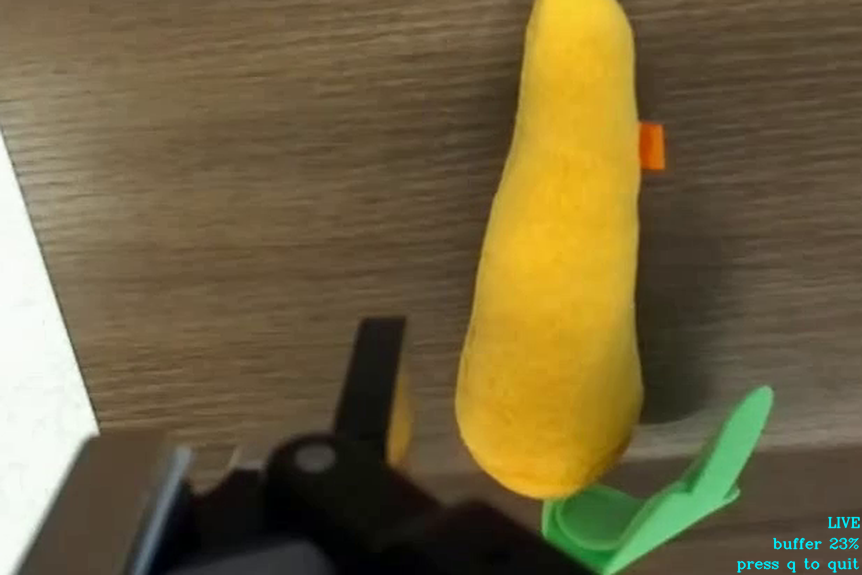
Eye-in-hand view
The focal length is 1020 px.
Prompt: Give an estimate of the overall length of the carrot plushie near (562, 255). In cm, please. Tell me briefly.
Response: About 9.7 cm, I think.

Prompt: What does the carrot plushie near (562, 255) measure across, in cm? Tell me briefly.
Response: I'd estimate 3.0 cm.

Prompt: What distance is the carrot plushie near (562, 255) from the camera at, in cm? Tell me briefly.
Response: Roughly 19.1 cm.

